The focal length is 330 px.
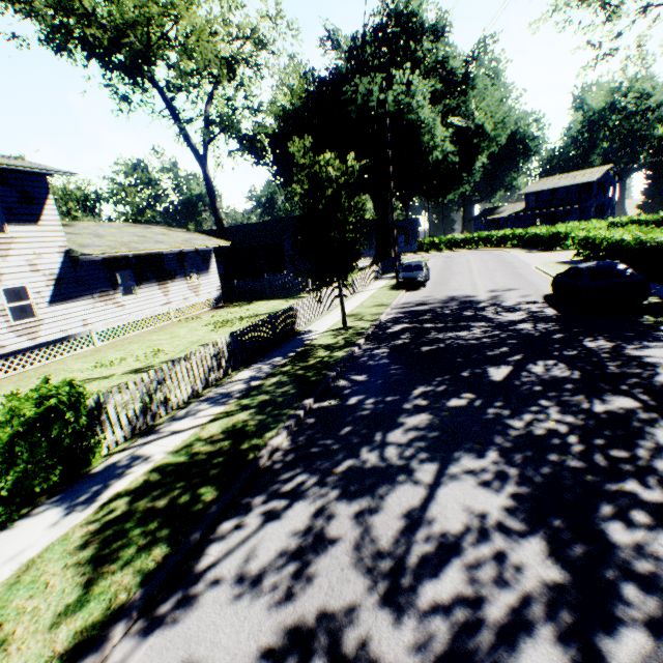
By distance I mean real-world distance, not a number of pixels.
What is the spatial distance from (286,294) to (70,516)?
75.4 feet

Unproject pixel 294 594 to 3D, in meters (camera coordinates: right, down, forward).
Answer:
(-0.42, 2.99, 3.77)

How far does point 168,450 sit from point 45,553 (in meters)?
2.36

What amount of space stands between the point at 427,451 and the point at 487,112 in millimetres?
38661

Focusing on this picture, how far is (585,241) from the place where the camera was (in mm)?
25016

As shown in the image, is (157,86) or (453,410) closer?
(453,410)

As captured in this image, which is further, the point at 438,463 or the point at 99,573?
the point at 438,463

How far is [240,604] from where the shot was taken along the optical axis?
147 inches

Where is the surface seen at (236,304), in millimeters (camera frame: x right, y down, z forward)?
(-7354, -2130, 25719)

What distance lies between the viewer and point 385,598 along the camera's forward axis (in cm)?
361

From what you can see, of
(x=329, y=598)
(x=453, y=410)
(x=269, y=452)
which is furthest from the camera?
(x=453, y=410)

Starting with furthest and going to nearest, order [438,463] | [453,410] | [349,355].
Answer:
[349,355]
[453,410]
[438,463]

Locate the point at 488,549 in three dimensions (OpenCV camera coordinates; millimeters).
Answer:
(1893, 2630, 3998)

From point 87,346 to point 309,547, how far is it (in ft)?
59.9

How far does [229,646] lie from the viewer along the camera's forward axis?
132 inches

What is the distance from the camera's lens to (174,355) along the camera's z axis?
45.2ft

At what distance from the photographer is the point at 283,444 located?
6.67 metres

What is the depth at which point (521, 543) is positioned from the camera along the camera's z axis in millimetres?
4023

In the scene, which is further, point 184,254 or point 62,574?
point 184,254

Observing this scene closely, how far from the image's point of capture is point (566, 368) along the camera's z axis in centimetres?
838

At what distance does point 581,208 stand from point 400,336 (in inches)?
2305

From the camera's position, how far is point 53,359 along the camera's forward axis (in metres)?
15.1

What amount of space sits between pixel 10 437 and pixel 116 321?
550 inches
